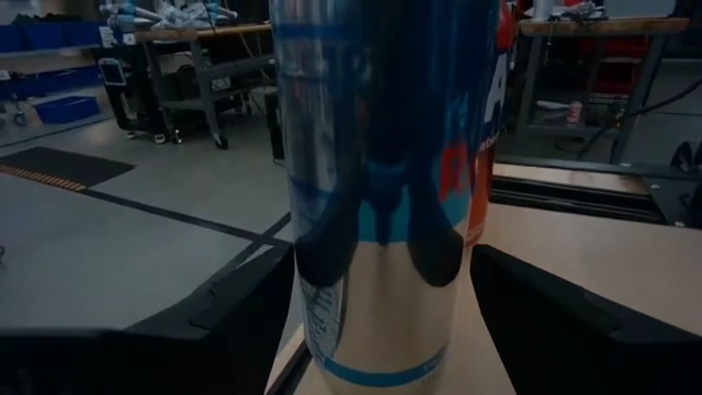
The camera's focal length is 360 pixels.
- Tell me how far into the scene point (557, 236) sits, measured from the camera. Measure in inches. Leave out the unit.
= 7.5
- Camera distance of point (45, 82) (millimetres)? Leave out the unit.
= 4113
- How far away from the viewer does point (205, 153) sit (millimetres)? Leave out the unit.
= 3170
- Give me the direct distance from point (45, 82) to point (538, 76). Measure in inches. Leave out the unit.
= 203.1
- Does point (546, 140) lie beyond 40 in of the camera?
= yes
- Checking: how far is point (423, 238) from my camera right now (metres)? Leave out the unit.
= 0.087
